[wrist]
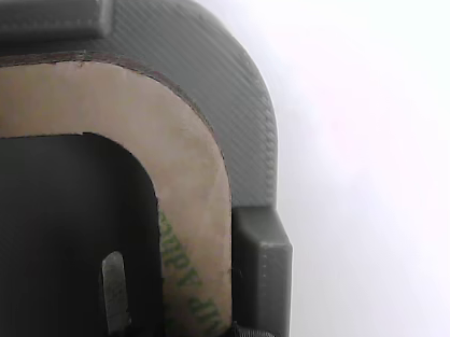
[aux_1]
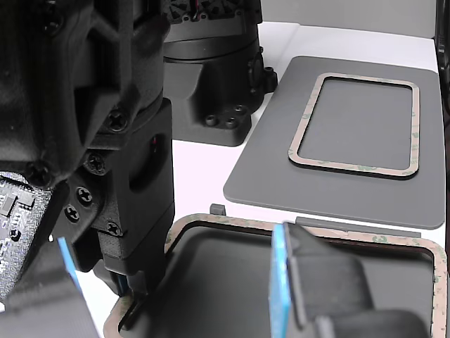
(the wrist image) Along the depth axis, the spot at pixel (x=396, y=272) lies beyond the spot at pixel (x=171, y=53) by 0.07 m.
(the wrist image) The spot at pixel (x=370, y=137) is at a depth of 0.20 m.
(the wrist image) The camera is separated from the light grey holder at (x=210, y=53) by 0.14 m.
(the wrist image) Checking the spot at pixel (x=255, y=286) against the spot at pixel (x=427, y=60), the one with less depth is the spot at pixel (x=255, y=286).
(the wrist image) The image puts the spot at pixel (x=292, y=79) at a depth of 0.20 m.
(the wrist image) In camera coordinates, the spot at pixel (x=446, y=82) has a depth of 0.20 m.
